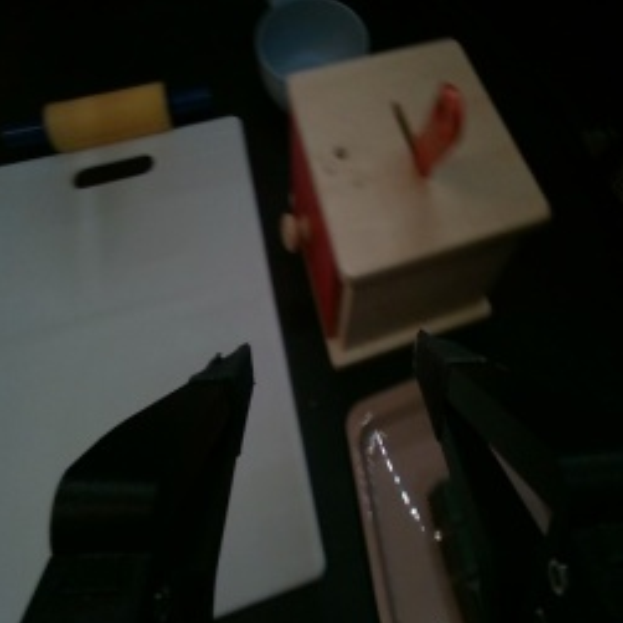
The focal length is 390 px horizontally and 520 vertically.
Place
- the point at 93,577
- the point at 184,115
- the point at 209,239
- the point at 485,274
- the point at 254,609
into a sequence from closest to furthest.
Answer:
the point at 93,577 < the point at 254,609 < the point at 485,274 < the point at 209,239 < the point at 184,115

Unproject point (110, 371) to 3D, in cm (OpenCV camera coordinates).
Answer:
(-16.5, 3.7, 31.9)

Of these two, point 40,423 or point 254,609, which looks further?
point 40,423

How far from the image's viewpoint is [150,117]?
406mm

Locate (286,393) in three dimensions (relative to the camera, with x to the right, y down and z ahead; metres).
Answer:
(-0.020, 0.050, 0.314)

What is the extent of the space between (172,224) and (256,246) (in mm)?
85

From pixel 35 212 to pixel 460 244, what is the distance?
1.270ft

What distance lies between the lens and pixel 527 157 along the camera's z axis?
0.415 metres

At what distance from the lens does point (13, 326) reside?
0.331 m

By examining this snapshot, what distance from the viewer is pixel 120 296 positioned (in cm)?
34.5

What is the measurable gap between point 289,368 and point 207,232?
0.133 metres

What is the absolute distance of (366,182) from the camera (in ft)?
0.862

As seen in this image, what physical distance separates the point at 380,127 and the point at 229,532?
24.3cm

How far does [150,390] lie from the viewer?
31.3 centimetres

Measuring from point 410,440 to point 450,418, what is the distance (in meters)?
0.189

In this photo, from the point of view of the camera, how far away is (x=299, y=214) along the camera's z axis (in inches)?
13.42

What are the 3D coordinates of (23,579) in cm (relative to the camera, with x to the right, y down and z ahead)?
(-19.5, 13.6, 26.3)

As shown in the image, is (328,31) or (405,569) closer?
(405,569)

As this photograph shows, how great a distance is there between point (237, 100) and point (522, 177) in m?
0.309

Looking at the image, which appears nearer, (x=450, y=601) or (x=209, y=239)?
(x=450, y=601)

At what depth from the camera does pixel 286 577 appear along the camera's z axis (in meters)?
0.265

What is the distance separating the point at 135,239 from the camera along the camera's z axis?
0.368 metres

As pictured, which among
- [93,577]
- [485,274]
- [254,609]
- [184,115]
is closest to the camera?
[93,577]
